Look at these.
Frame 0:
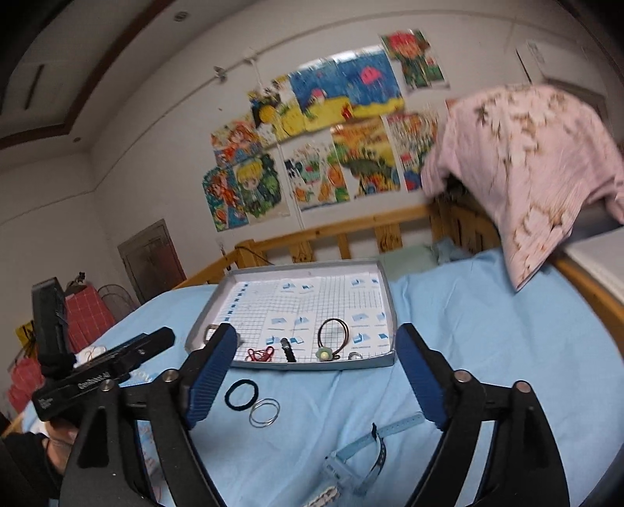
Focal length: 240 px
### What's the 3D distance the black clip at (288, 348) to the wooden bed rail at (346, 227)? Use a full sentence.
The wooden bed rail at (346, 227) lies at a distance from the black clip at (288, 348) of about 33.5 inches.

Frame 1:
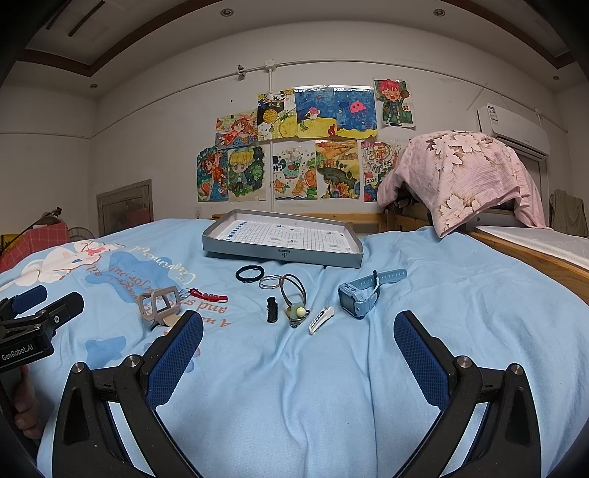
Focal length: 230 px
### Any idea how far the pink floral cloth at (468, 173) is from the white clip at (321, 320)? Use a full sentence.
The segment joining the pink floral cloth at (468, 173) and the white clip at (321, 320) has a length of 22.4 inches.

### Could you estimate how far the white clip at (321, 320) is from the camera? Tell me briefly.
The white clip at (321, 320) sits 10.7 inches from the camera.

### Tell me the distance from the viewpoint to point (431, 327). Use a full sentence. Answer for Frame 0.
Relative to the camera, point (431, 327) sits at a depth of 12.3 inches.

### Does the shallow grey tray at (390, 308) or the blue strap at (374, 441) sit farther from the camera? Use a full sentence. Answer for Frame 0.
Between the blue strap at (374, 441) and the shallow grey tray at (390, 308), the one that lies farther from the camera is the shallow grey tray.

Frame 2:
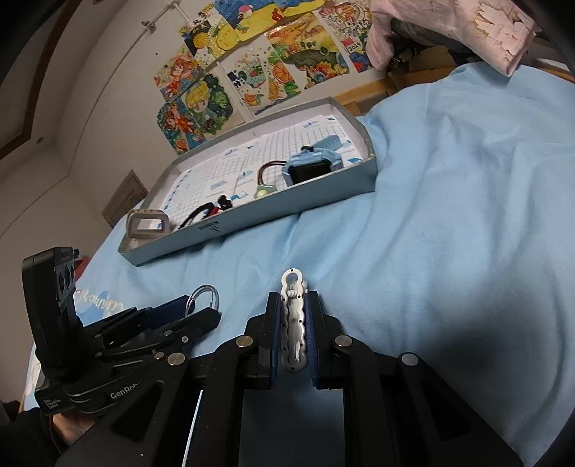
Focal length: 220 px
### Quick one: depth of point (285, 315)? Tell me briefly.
Point (285, 315) has a depth from the camera of 4.4 inches.

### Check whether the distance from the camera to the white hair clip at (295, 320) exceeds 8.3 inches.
No.

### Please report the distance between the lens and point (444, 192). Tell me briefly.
Point (444, 192) sits 3.8 inches from the camera.

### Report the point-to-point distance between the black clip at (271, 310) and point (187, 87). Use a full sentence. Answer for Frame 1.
A string stretched from the black clip at (271, 310) to point (187, 87) would measure 73.8 inches.

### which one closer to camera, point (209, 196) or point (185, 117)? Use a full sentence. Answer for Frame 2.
Between point (209, 196) and point (185, 117), the one that comes first in depth is point (209, 196).

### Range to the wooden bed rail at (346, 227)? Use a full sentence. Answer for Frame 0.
The wooden bed rail at (346, 227) is at a depth of 44.7 inches.

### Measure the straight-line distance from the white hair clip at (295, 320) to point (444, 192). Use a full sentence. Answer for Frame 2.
The actual distance between the white hair clip at (295, 320) and point (444, 192) is close to 4.2 inches.

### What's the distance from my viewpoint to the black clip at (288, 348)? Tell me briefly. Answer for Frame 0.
The depth of the black clip at (288, 348) is 14.4 inches.

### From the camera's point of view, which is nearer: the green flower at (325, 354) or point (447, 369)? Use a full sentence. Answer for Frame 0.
Of point (447, 369) and the green flower at (325, 354), the one nearer the lens is point (447, 369).

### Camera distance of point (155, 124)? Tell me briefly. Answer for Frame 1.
In camera coordinates, point (155, 124) has a depth of 55.2 inches.

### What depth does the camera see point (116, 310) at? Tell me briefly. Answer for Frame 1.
From the lens, point (116, 310) is about 8.9 inches away.

